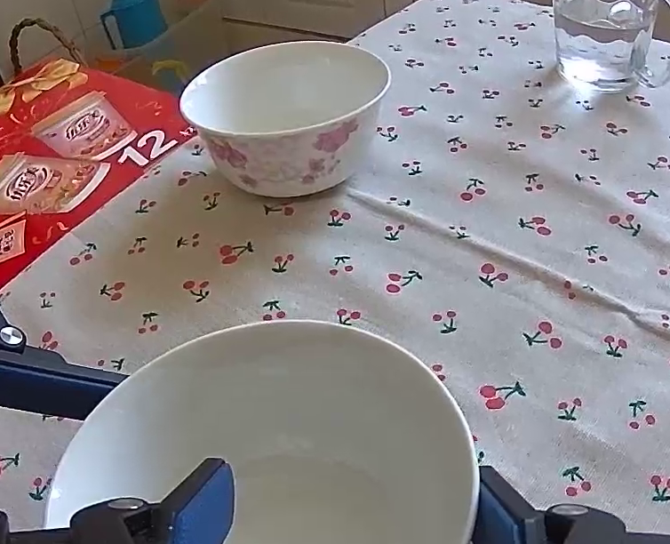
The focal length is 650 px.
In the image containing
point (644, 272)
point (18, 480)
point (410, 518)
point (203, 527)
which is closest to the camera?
point (203, 527)

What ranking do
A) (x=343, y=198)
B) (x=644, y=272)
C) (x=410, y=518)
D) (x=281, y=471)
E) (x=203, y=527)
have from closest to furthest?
(x=203, y=527) < (x=410, y=518) < (x=281, y=471) < (x=644, y=272) < (x=343, y=198)

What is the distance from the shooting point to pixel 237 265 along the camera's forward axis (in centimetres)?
32.6

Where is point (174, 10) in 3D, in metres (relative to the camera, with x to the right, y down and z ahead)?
(-0.449, -0.740, 1.725)

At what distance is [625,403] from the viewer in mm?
239

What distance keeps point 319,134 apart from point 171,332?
0.376 ft

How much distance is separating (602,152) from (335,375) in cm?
26.5

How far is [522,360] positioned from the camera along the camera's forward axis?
0.859 ft

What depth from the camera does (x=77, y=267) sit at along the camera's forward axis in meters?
0.344

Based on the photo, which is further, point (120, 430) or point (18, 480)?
point (18, 480)

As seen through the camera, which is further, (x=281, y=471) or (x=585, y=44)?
(x=585, y=44)

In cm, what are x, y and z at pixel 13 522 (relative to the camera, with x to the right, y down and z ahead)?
(-13.2, 9.9, 23.4)

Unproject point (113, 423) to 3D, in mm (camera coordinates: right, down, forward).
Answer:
(-58, 39, 163)

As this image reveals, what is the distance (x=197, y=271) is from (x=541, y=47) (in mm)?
306

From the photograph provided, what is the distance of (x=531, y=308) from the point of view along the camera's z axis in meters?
0.280

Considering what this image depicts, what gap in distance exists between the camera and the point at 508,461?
22.9 centimetres

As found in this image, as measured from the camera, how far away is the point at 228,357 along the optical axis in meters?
0.170

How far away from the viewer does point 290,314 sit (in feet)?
0.977

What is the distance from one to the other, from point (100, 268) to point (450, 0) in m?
0.381

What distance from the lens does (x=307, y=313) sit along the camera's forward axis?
29.8 centimetres

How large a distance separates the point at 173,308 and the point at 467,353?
140mm

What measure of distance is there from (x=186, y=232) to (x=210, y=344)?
19.1cm

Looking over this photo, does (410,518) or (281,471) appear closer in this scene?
(410,518)
